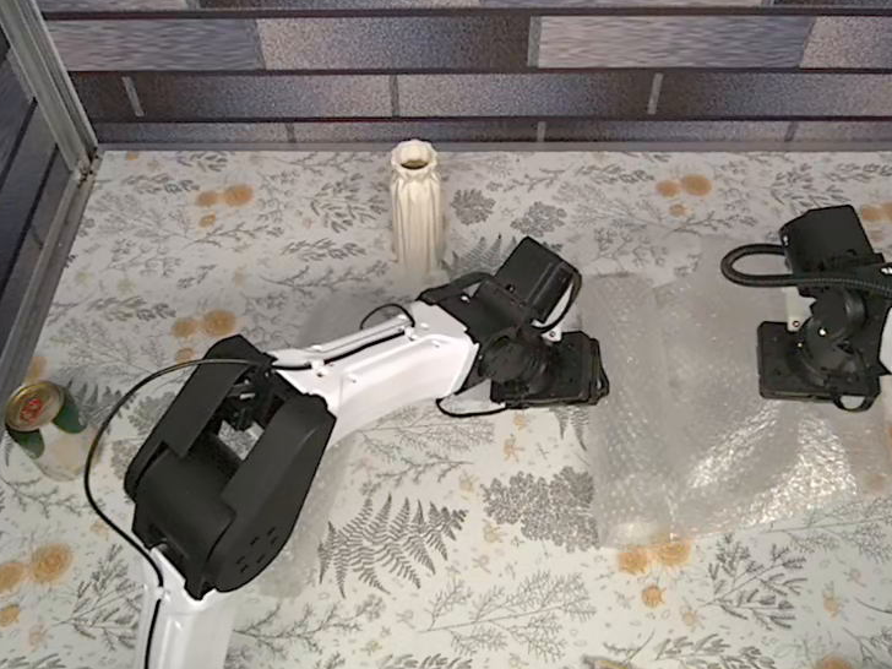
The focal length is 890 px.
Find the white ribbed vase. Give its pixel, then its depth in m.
(415, 166), 0.980 m
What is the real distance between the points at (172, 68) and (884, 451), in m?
0.963
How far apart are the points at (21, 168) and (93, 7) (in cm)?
22.6
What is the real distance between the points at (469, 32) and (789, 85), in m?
0.446
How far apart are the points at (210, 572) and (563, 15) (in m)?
0.809
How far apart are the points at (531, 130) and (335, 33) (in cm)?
30.9
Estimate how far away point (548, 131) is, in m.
1.265
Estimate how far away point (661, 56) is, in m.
1.168
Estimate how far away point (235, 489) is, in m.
0.515
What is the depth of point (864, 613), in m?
0.849
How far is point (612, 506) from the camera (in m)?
0.837
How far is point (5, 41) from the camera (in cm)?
109.1
